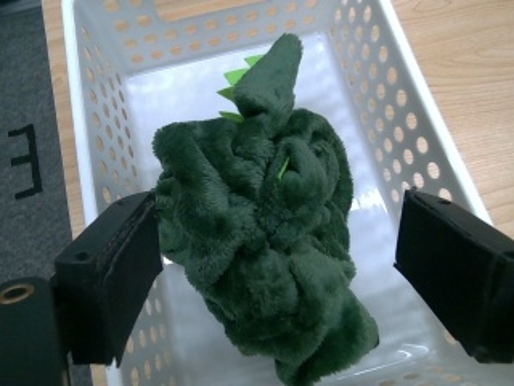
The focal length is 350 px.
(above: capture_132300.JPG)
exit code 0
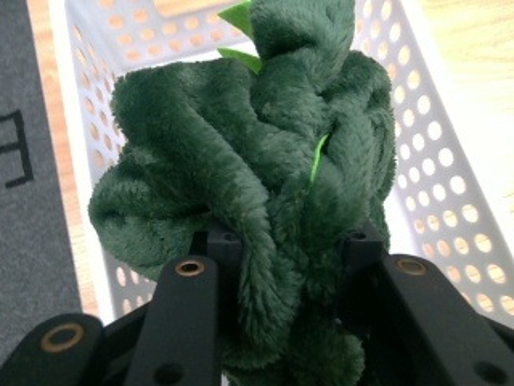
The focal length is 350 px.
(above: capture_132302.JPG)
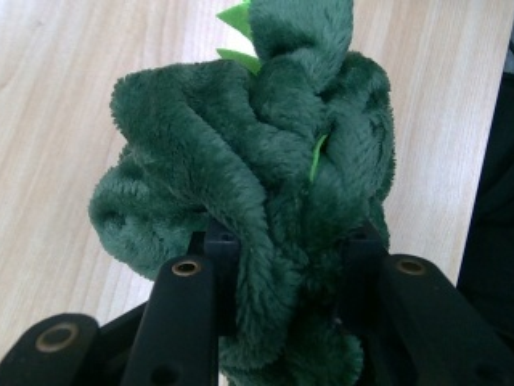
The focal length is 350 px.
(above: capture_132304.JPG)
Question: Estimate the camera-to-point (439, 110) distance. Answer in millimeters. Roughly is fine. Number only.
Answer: 254

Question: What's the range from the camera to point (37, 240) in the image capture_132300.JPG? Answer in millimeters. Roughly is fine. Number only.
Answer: 839

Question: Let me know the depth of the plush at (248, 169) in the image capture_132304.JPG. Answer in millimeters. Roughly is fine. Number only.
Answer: 77

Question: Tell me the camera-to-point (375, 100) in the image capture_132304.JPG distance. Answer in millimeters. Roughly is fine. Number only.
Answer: 92

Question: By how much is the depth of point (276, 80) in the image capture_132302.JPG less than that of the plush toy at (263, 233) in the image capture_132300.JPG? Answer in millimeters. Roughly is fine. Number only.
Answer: 66

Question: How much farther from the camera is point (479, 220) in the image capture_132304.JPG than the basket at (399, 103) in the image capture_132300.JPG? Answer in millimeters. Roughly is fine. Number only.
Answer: 122

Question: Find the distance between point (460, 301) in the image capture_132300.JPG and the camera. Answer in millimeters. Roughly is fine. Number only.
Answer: 79

